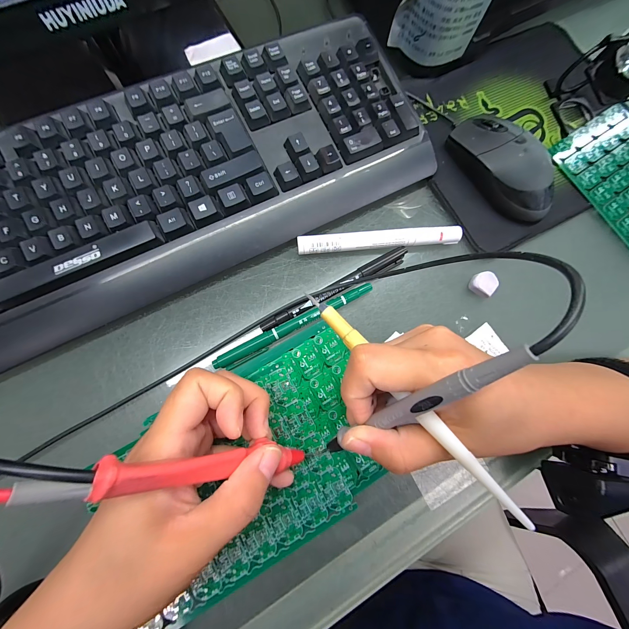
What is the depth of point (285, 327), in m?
0.208
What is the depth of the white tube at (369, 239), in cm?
23.1
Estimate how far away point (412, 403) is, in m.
0.132
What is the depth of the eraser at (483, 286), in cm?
23.1
